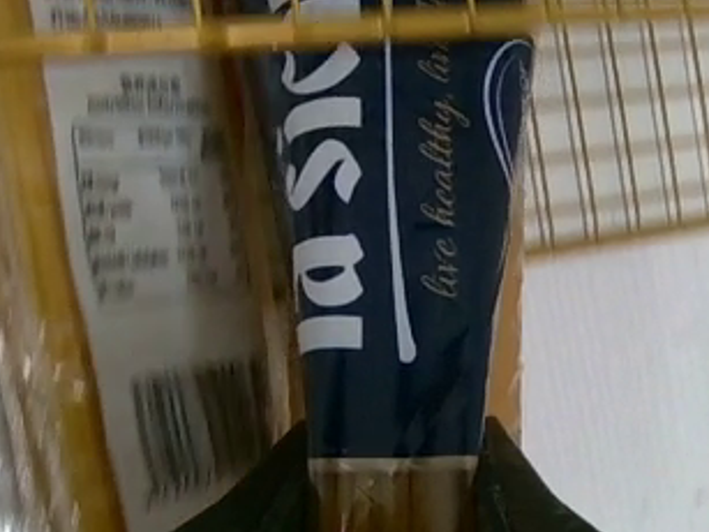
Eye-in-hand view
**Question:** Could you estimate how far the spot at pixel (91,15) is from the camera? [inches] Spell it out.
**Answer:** Six inches.

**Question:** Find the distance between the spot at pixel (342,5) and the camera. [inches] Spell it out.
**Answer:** Five inches.

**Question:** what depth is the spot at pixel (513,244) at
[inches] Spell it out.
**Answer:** Five inches.

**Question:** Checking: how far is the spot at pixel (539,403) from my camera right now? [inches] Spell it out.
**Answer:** Nine inches.

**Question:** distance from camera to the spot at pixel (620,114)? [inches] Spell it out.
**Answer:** Nine inches.

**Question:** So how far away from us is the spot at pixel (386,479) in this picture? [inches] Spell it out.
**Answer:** Four inches.

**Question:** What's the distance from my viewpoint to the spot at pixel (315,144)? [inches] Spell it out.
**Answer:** Five inches.

